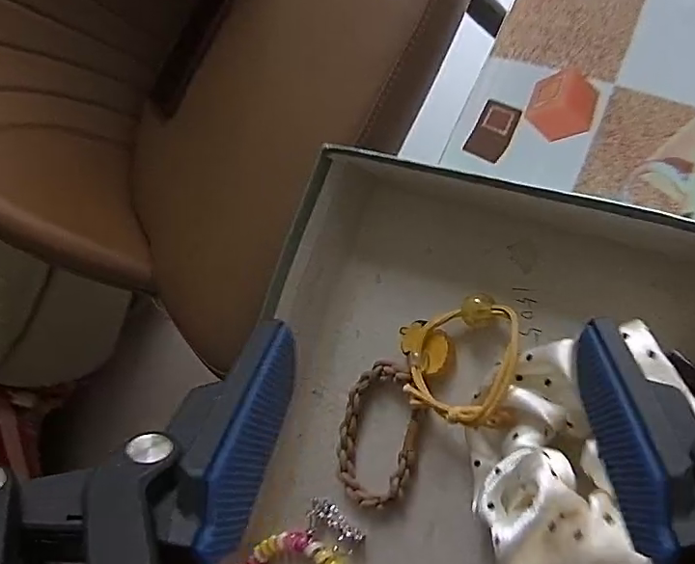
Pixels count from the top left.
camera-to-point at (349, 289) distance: 10.7 in
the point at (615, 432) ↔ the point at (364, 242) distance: 7.4 in
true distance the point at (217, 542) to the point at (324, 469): 7.5 in
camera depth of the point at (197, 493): 3.2 in
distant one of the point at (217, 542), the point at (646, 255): The point at (646, 255)
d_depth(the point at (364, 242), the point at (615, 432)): 7.1 in
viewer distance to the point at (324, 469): 10.4 in
